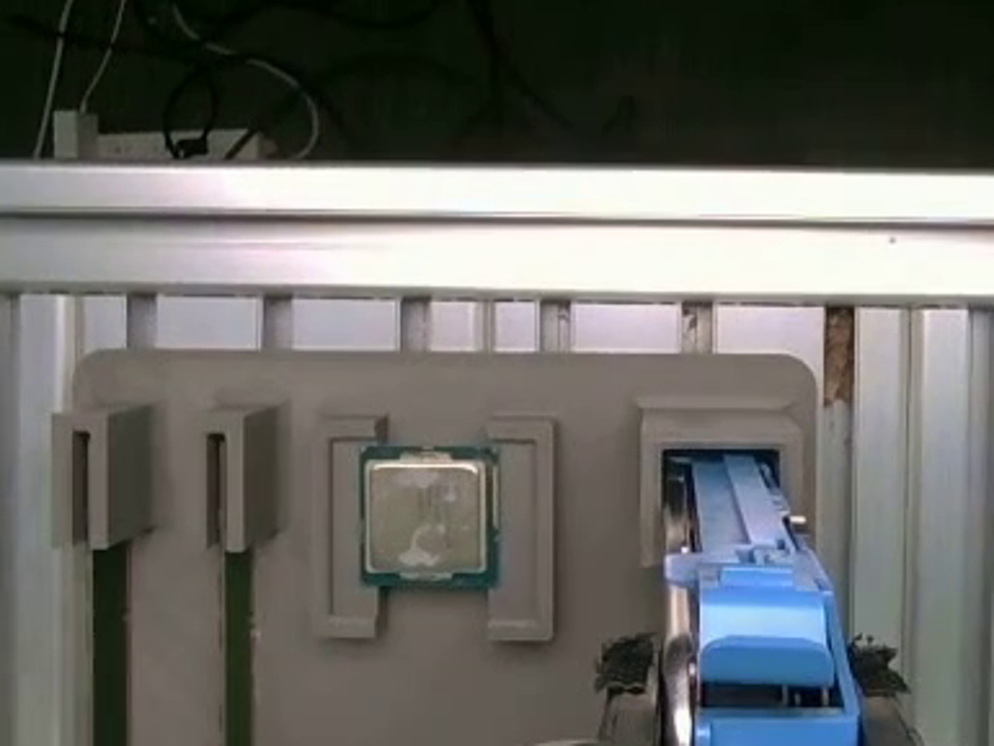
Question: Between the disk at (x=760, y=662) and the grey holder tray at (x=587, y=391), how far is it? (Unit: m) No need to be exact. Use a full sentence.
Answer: Taking depth into account, the grey holder tray at (x=587, y=391) and the disk at (x=760, y=662) are 0.15 m apart.

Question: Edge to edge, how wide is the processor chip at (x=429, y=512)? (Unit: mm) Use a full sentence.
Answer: A gripper closing on the processor chip at (x=429, y=512) needs an opening of about 36 mm.

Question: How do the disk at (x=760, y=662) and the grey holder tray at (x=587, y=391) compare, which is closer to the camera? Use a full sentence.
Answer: Weighing the disk at (x=760, y=662) against the grey holder tray at (x=587, y=391) for camera distance, the nearer is the disk.

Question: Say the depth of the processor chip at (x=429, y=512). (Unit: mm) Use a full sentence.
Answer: In camera coordinates, the processor chip at (x=429, y=512) has a depth of 269 mm.

